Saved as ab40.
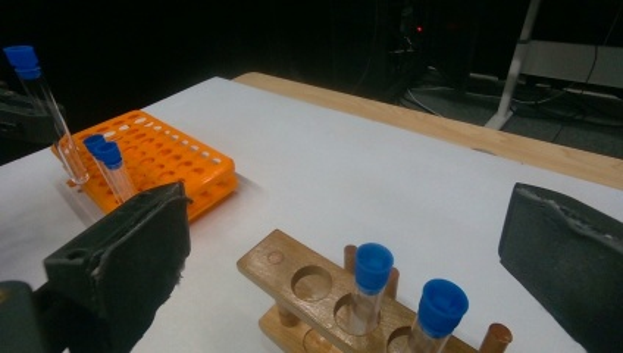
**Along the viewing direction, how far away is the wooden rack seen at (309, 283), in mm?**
184 mm

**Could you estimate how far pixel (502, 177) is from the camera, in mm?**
354 mm

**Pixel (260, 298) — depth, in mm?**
265 mm

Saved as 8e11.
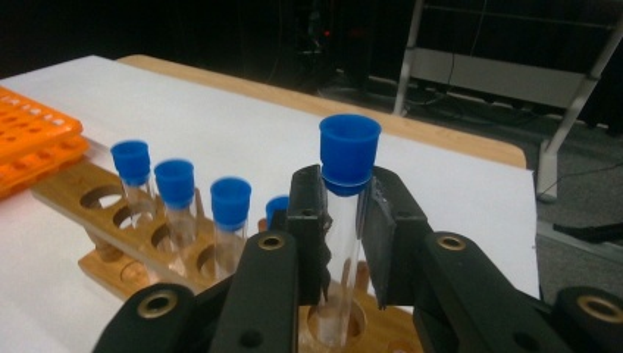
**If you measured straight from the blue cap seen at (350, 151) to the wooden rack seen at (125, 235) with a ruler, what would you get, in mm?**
141 mm

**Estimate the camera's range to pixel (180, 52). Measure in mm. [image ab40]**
1281 mm

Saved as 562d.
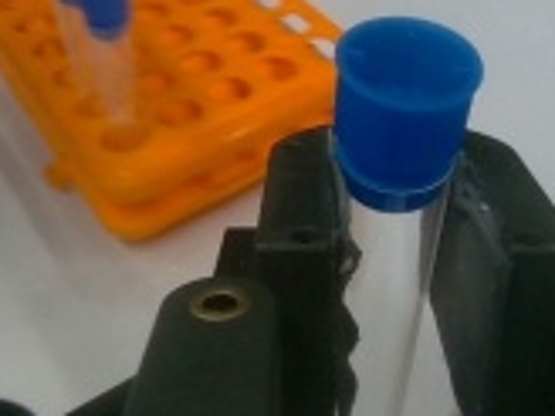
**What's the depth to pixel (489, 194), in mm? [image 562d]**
82 mm

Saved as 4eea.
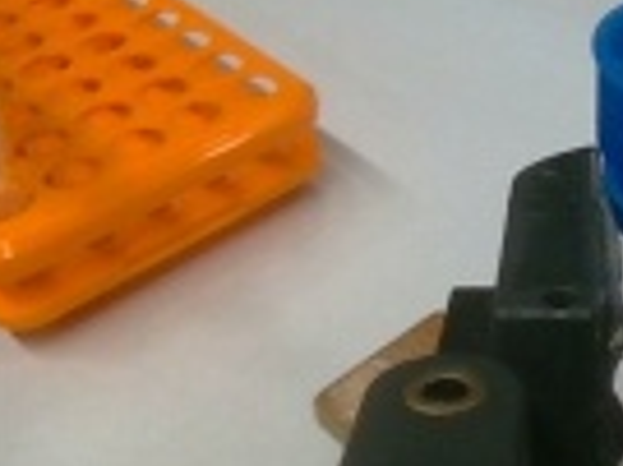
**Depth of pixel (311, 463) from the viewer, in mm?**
305 mm

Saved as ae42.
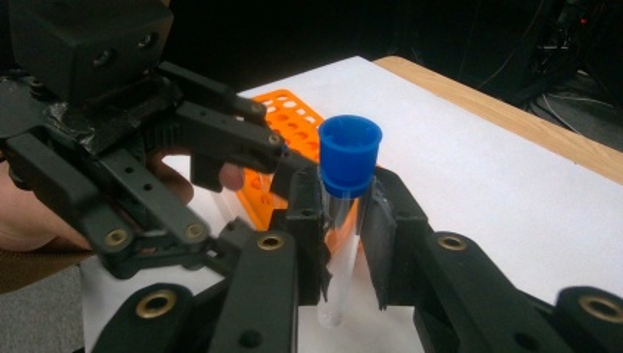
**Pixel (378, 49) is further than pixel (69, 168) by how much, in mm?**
1447 mm

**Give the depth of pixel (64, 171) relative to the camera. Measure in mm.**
108 mm

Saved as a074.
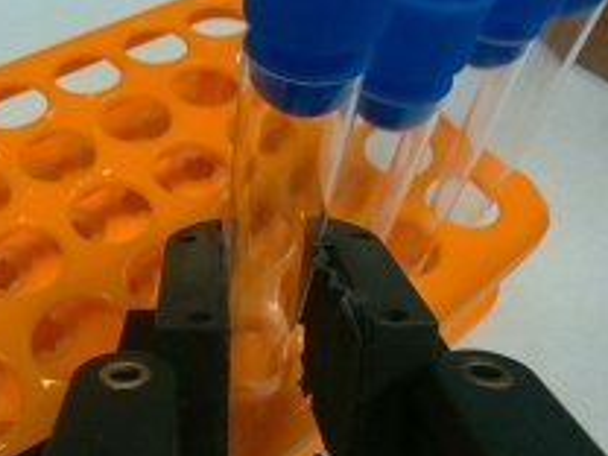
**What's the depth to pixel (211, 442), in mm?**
80 mm

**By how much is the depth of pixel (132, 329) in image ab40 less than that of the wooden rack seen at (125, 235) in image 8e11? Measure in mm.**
95 mm

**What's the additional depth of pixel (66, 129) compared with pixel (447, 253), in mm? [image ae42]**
55 mm

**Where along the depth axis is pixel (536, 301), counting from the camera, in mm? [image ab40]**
240 mm

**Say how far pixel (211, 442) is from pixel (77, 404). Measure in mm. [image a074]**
23 mm

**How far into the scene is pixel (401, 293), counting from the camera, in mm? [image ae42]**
76 mm

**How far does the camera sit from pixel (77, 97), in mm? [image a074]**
159 mm

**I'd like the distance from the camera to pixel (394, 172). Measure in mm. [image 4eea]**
400 mm

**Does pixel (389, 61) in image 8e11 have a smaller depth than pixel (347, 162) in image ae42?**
no

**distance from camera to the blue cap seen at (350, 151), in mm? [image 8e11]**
68 mm

